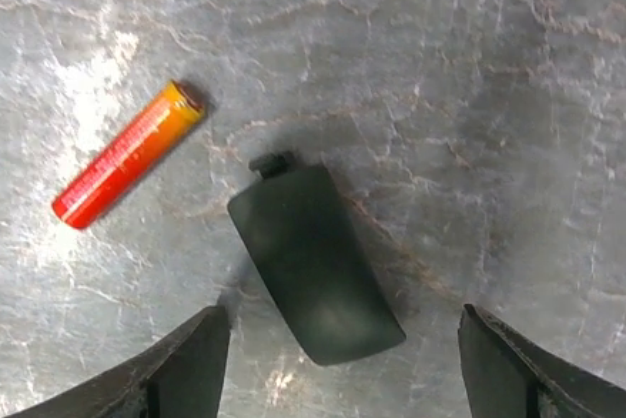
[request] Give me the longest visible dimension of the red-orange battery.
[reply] About 4.3 centimeters
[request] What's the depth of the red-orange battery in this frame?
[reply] About 12.6 centimeters
